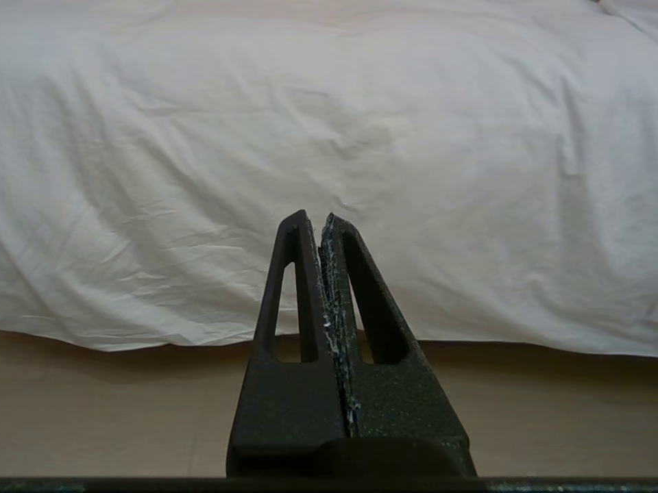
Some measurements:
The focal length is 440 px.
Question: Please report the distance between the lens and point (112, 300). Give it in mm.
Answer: 612

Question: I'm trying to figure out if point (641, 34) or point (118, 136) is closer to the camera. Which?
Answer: point (118, 136)

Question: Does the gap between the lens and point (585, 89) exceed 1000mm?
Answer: No

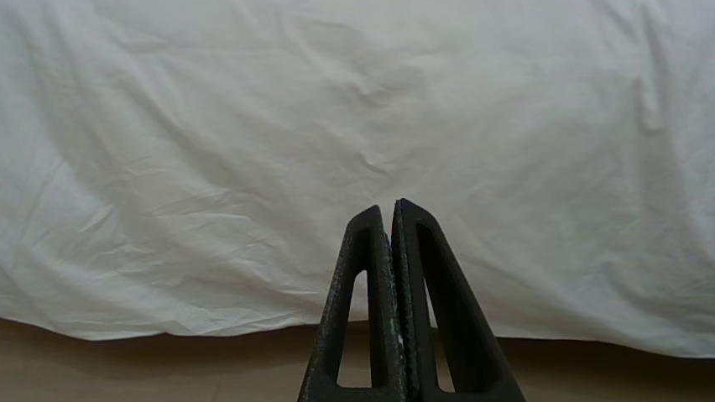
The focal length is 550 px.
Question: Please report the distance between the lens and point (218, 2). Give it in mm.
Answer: 584

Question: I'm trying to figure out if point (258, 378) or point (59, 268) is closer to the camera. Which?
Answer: point (59, 268)

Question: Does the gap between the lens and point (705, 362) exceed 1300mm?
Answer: No

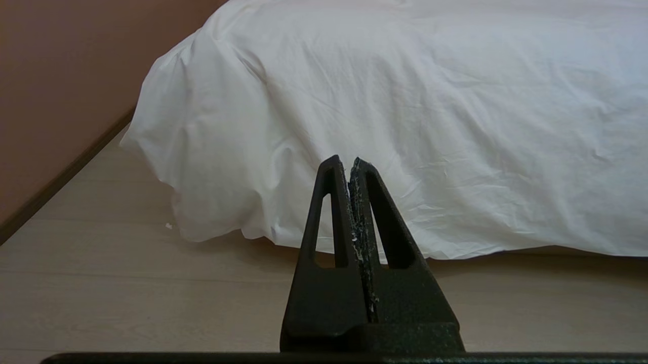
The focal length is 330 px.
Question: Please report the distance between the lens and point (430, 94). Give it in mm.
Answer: 547

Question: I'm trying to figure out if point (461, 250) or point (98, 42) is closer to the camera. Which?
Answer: point (461, 250)

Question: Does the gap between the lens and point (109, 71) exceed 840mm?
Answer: Yes

